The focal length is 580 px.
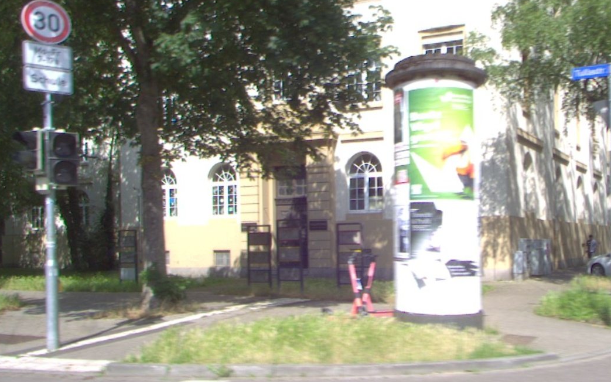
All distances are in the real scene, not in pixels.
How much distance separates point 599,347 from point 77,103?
1123cm

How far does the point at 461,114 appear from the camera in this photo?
8774 millimetres

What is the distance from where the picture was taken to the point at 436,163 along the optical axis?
870 centimetres

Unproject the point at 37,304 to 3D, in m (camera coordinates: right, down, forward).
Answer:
(-6.48, 2.71, 14.84)

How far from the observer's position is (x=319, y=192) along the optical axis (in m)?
23.2

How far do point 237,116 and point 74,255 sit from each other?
67.6ft

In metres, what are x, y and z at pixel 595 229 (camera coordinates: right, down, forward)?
(17.72, 2.18, 33.21)

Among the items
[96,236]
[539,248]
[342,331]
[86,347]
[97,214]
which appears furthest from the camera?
[97,214]

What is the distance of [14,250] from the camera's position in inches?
1647

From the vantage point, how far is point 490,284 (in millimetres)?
19328

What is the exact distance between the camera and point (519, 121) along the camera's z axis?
869 inches

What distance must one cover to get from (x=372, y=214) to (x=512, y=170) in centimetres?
559

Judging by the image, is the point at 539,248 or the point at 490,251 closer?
the point at 490,251

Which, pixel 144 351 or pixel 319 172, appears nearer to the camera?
pixel 144 351

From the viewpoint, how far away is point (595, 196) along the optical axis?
3521cm

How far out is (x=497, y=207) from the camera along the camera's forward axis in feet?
65.9

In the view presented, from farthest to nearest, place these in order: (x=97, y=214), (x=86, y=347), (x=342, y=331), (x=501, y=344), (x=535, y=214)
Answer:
(x=97, y=214) > (x=535, y=214) > (x=86, y=347) > (x=342, y=331) > (x=501, y=344)

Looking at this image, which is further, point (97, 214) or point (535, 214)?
point (97, 214)

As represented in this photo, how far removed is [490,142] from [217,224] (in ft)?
40.1

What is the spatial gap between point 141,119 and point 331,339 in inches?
281

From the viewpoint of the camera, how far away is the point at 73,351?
8.46m

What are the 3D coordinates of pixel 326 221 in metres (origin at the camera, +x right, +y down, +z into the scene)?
(0.88, 1.19, 22.95)

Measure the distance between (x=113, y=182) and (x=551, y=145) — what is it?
24042mm
